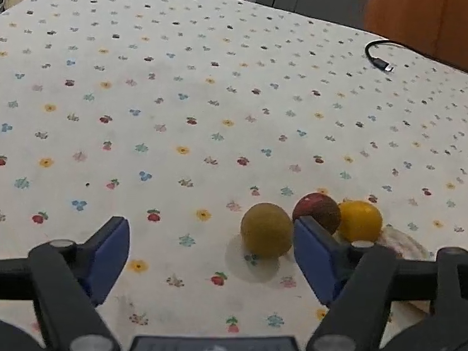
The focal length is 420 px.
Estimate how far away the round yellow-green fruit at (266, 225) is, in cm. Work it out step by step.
Physical span ≈ 2.7 cm
Edge pixels: (266, 203), (266, 258)
Span in the image = 258 − 203 = 55 px
Distance from the camera = focal length × physical span / span in the image = 420 × 2.7 / 55 = 20.6 cm
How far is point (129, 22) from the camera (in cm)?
38.2
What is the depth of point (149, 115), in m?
0.273
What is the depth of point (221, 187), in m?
0.235
